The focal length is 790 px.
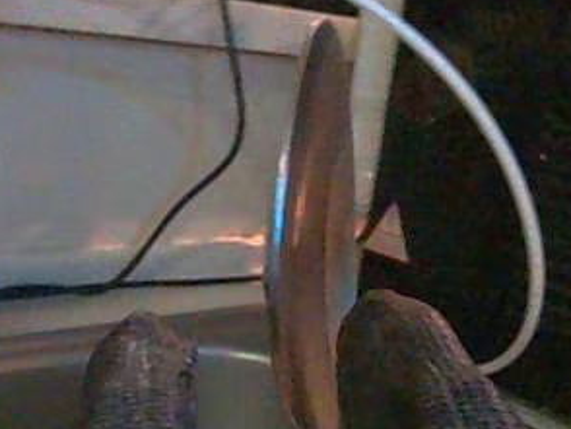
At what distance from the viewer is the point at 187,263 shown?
621 mm

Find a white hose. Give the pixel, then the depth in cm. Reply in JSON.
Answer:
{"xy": [488, 121], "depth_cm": 39.4}

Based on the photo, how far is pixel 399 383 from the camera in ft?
0.274

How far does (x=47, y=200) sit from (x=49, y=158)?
0.099 feet

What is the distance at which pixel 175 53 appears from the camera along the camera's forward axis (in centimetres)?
56.5

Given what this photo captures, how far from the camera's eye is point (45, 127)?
0.515 metres

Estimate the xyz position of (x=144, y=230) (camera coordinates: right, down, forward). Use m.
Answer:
(-0.107, 0.013, 0.590)

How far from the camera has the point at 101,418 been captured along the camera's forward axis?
0.243ft

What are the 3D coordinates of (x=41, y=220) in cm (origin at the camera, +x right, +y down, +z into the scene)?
(-16.9, 0.5, 53.3)

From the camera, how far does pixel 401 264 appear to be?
0.567 meters

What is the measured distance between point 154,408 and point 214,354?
451mm

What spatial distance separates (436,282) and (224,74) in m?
0.218

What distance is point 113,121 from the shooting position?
1.793ft

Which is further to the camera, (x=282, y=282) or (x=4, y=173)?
(x=4, y=173)

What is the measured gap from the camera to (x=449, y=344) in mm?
89

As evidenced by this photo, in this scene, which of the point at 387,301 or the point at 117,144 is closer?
the point at 387,301

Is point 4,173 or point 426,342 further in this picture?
point 4,173

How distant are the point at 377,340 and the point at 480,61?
1.485 feet
